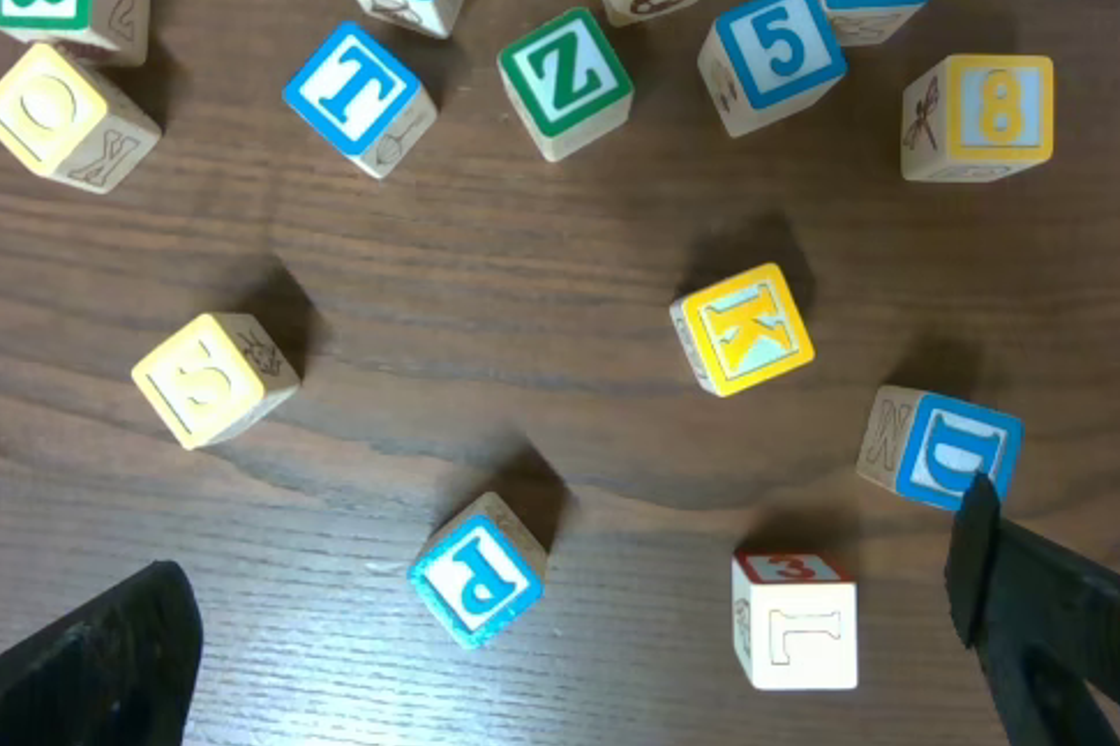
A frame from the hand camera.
### The gripper is over the yellow block at (42, 107) and must go to the cube at (479, 569). Which way across the image should it move, left or right?
right

### Tap the cube at (479, 569) on its side nearest the yellow block at (42, 107). Does it scoot right or left as the camera sees it?
right

